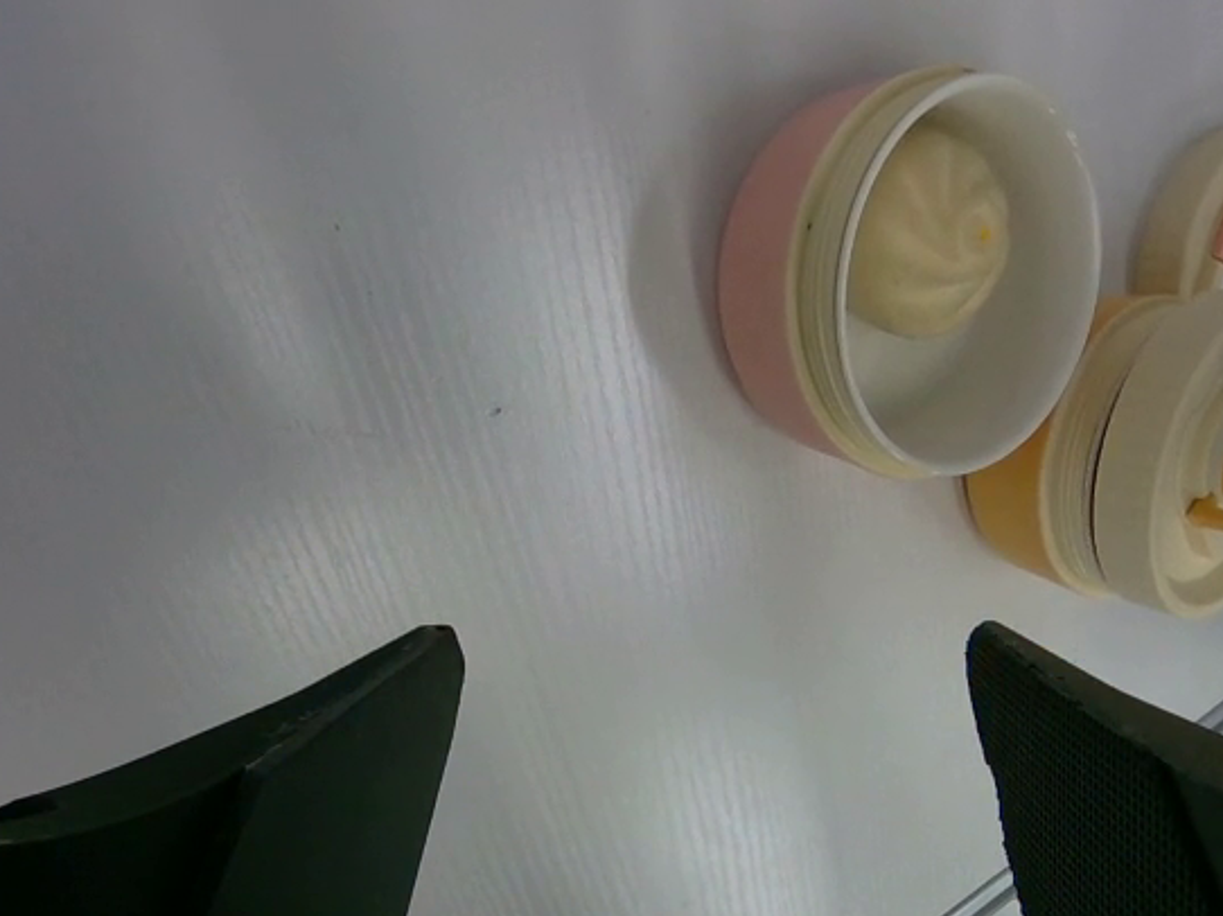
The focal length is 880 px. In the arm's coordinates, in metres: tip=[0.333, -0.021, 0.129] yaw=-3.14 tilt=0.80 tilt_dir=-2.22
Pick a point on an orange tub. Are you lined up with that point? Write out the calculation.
Orange tub: at (1027, 506)
Spot straight below the gripper: (491, 514)
Error right in the picture ≈ 0.187 m
Error up in the picture ≈ -0.015 m
Picture right, in the arm's axes = (cos(yaw), sin(yaw)) = (cos(-3.14), sin(-3.14)) = (-1.000, -0.002)
Picture up, in the arm's axes = (-sin(yaw), cos(yaw)) = (0.002, -1.000)
Move = error right × picture right + error up × picture up = 0.187 × (-1.000, -0.002) + (-0.015) × (0.002, -1.000) = (-0.187, 0.015) m
New position = tip + move = (0.333, -0.021) + (-0.187, 0.015) = (0.146, -0.006) m
Length of the move = √((-0.187)² + 0.015²) = 0.188 m
Lined up (within 0.02 m)? 0.188 ≥ 0.02, so no
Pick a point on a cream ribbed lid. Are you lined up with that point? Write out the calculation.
Cream ribbed lid: at (1197, 443)
Spot straight below the gripper: (491, 514)
Error right in the picture ≈ 0.220 m
Error up in the picture ≈ 0.010 m
Picture right, in the arm's axes = (cos(yaw), sin(yaw)) = (cos(-3.14), sin(-3.14)) = (-1.000, -0.002)
Picture up, in the arm's axes = (-sin(yaw), cos(yaw)) = (0.002, -1.000)
Move = error right × picture right + error up × picture up = 0.220 × (-1.000, -0.002) + 0.010 × (0.002, -1.000) = (-0.220, -0.010) m
New position = tip + move = (0.333, -0.021) + (-0.220, -0.010) = (0.113, -0.031) m
Length of the move = √((-0.220)² + (-0.010)²) = 0.220 m
Lined up (within 0.02 m)? 0.220 ≥ 0.02, so no
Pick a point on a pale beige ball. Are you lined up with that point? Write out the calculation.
Pale beige ball: at (926, 206)
Spot straight below the gripper: (491, 514)
Error right in the picture ≈ 0.111 m
Error up in the picture ≈ 0.082 m
Picture right, in the arm's axes = (cos(yaw), sin(yaw)) = (cos(-3.14), sin(-3.14)) = (-1.000, -0.002)
Picture up, in the arm's axes = (-sin(yaw), cos(yaw)) = (0.002, -1.000)
Move = error right × picture right + error up × picture up = 0.111 × (-1.000, -0.002) + 0.082 × (0.002, -1.000) = (-0.111, -0.082) m
New position = tip + move = (0.333, -0.021) + (-0.111, -0.082) = (0.222, -0.103) m
Length of the move = √((-0.111)² + (-0.082)²) = 0.138 m
Lined up (within 0.02 m)? 0.138 ≥ 0.02, so no
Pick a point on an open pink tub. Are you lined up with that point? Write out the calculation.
Open pink tub: at (757, 262)
Spot straight below the gripper: (491, 514)
Error right in the picture ≈ 0.069 m
Error up in the picture ≈ 0.067 m
Picture right, in the arm's axes = (cos(yaw), sin(yaw)) = (cos(-3.14), sin(-3.14)) = (-1.000, -0.002)
Picture up, in the arm's axes = (-sin(yaw), cos(yaw)) = (0.002, -1.000)
Move = error right × picture right + error up × picture up = 0.069 × (-1.000, -0.002) + 0.067 × (0.002, -1.000) = (-0.069, -0.067) m
New position = tip + move = (0.333, -0.021) + (-0.069, -0.067) = (0.264, -0.088) m
Length of the move = √((-0.069)² + (-0.067)²) = 0.096 m
Lined up (within 0.02 m)? 0.096 ≥ 0.02, so no
